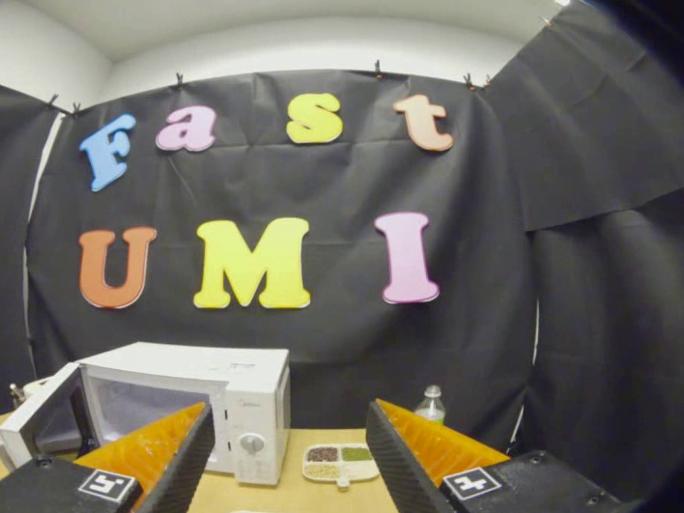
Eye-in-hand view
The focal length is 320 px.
Input: Find the distance between point (406, 202) and the camera. [cm]
Output: 97.7 centimeters.
Input: Quick one: depth of point (65, 334) in cm?
Output: 77.5 centimeters.
Input: Is point (266, 186) less than 70 centimeters out from the lens?
Output: No.
Input: In this picture, how far from the camera is point (377, 167) in cm?
Output: 99.0 centimeters.
